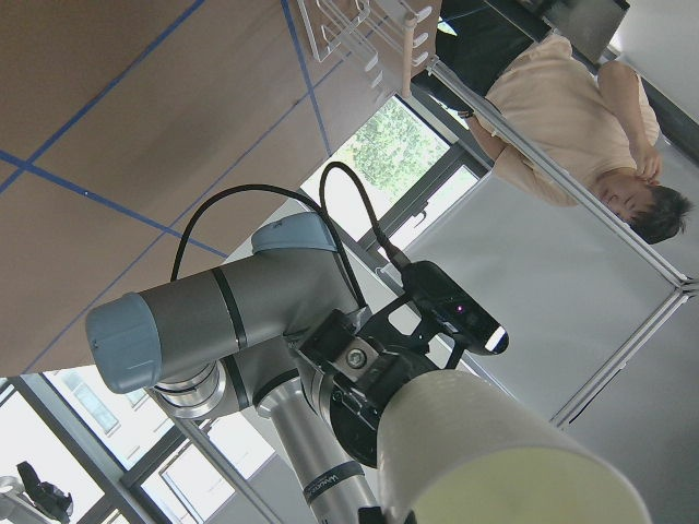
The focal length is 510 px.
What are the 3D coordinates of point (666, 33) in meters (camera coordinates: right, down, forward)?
(1.445, -1.058, 2.302)

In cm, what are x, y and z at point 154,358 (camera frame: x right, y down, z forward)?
(-15.9, 7.6, 41.2)

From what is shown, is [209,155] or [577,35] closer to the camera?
[209,155]

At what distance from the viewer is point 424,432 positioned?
18.0 cm

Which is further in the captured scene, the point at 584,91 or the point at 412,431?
the point at 584,91

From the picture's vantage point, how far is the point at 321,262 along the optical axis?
0.475 meters

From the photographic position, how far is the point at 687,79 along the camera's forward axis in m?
2.427

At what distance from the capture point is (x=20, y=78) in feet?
1.668

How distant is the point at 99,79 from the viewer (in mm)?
588

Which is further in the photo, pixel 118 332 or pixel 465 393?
pixel 118 332

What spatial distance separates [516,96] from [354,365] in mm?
1428

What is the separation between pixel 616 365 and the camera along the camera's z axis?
1277 millimetres

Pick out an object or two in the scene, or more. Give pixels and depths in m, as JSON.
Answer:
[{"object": "person", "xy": [578, 108], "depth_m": 1.489}]

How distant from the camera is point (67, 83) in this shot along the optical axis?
0.558 m

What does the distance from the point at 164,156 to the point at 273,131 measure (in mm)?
281

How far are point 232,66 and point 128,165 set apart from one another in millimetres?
214

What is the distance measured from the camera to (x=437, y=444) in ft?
0.554

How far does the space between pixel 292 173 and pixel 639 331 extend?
3.182 ft
